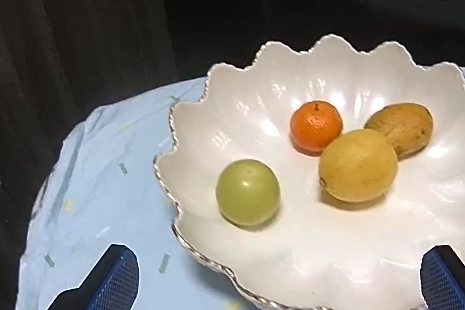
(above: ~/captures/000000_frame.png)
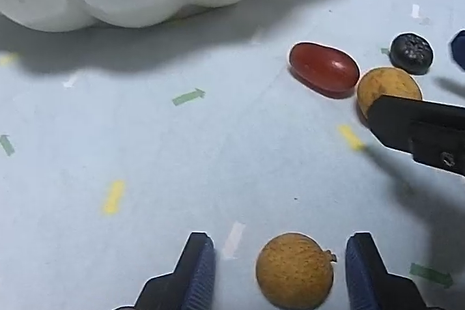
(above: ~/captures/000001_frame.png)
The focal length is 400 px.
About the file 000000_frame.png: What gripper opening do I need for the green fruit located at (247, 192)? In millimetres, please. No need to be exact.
Roughly 46 mm
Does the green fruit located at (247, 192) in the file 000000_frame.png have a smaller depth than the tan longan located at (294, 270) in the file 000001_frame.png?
No
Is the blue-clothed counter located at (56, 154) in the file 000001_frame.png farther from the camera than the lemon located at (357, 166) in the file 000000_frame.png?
No
